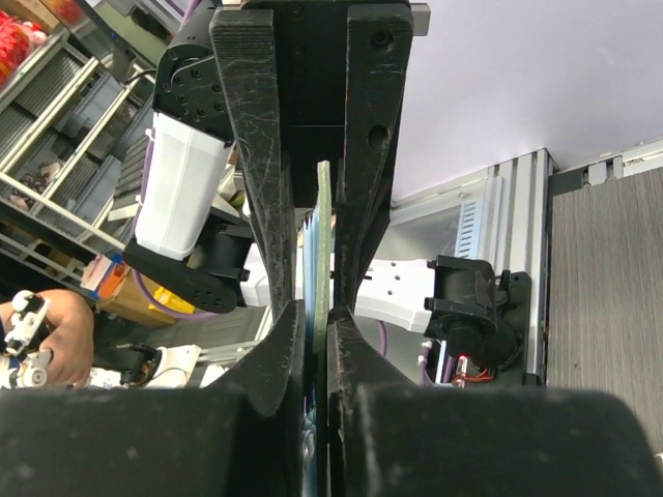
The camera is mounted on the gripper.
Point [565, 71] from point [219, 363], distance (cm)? 82.5 cm.
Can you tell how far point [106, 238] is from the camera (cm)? 331.8 cm.
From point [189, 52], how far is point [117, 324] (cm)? 388.1 cm.
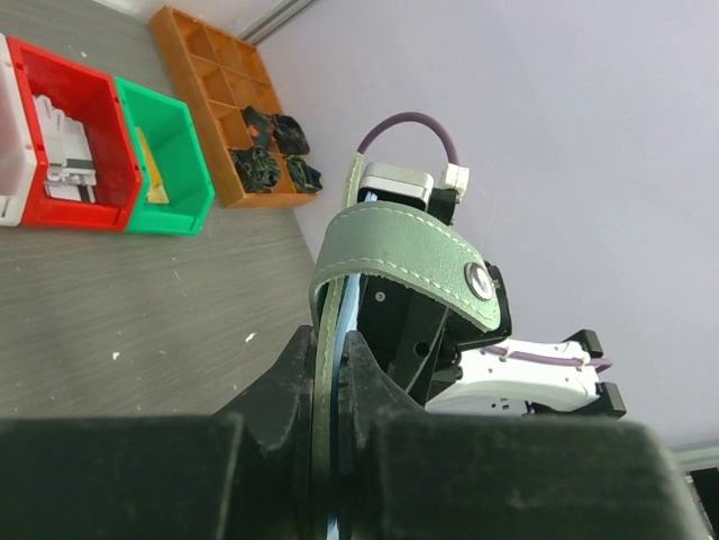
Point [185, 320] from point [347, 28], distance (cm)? 65.1 cm.
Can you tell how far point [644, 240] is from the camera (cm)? 80.4 cm.
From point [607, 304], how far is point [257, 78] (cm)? 77.9 cm.
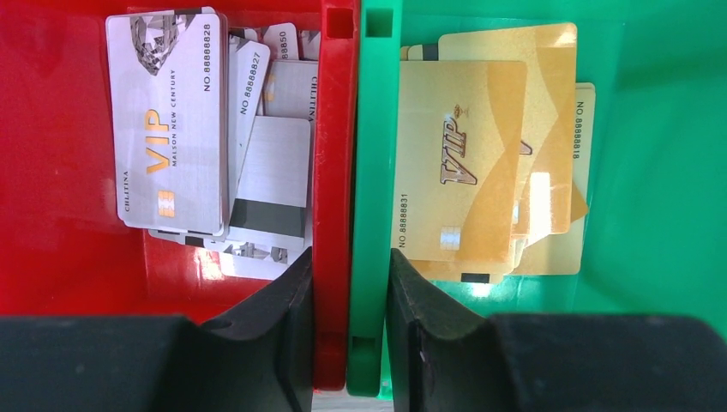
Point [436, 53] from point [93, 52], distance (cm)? 15.3 cm.
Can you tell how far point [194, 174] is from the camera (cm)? 16.4 cm.
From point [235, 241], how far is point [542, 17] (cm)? 17.3 cm.
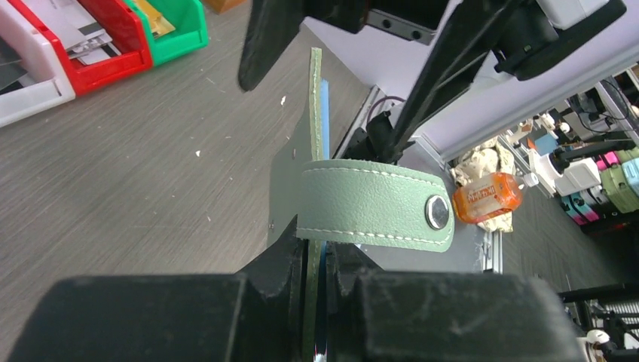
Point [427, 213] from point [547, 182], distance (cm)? 157.5 cm.
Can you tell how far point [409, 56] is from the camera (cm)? 83.4 cm.
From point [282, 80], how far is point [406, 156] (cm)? 37.8 cm.
